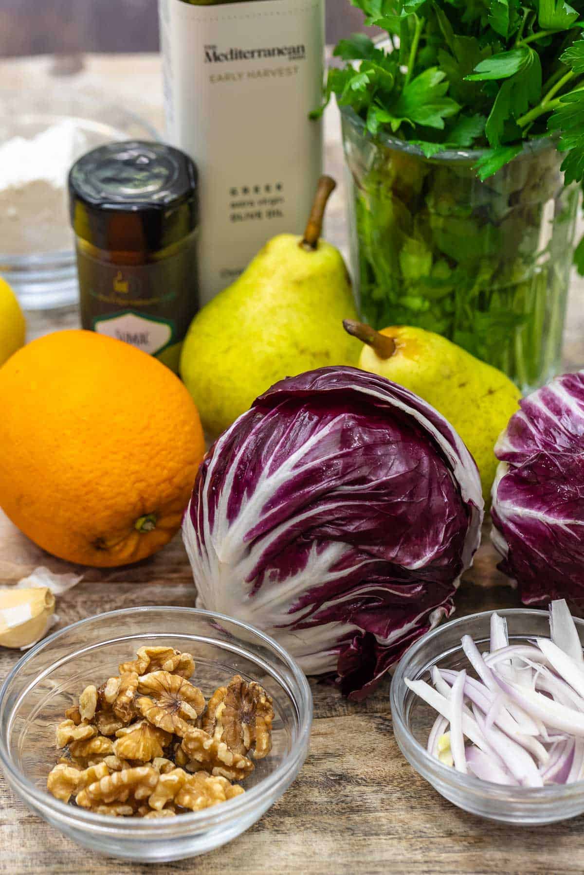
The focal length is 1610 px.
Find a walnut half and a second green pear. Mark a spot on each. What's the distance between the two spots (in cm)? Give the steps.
Walnut half: at (241, 718), depth ≈ 53.2 cm
Second green pear: at (270, 325), depth ≈ 63.3 cm
Difference across the image ≈ 13.8 cm
Depth difference = 63.3 - 53.2 = 10.1 cm
Distance = sqrt(difference across the image^2 + depth difference^2) = sqrt(13.8^2 + 10.1^2) = 17.1 cm
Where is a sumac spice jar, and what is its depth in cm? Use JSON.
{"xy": [136, 244], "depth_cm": 62.9}
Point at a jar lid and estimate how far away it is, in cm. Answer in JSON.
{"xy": [133, 196], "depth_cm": 62.4}
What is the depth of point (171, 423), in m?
0.58
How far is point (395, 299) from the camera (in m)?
0.64
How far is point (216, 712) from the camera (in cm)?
53.0
